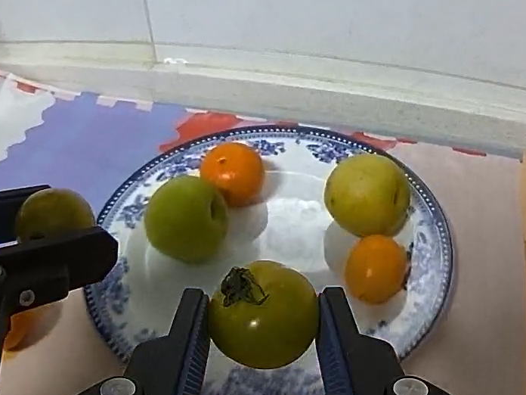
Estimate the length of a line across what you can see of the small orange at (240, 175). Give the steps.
True span ≈ 4.2 cm
Edges: (212, 147), (259, 194)
Span in the image = √((259 − 212)² + (194 − 147)²) = 66 px
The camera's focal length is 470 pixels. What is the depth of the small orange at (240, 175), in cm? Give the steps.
Distance = focal length × true span ÷ span in the image = 470 × 4.2 ÷ 66 = 29.9 cm
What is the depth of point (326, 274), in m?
0.255
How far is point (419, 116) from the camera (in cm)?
31.8
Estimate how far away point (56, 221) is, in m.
0.139
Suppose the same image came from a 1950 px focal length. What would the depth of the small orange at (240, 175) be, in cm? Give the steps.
Distance = focal length × true span ÷ span in the image = 1950 × 4.2 ÷ 66 = 124.1 cm
